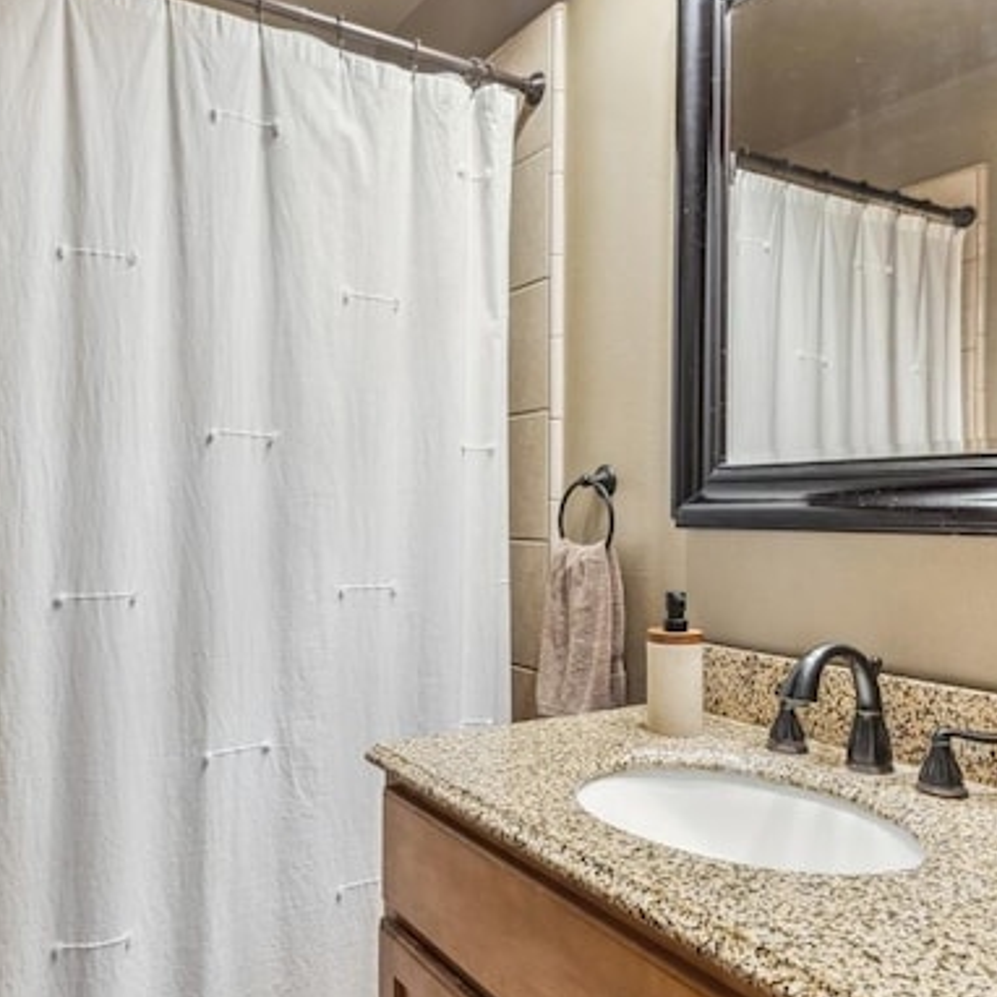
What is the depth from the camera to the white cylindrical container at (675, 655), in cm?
114.5
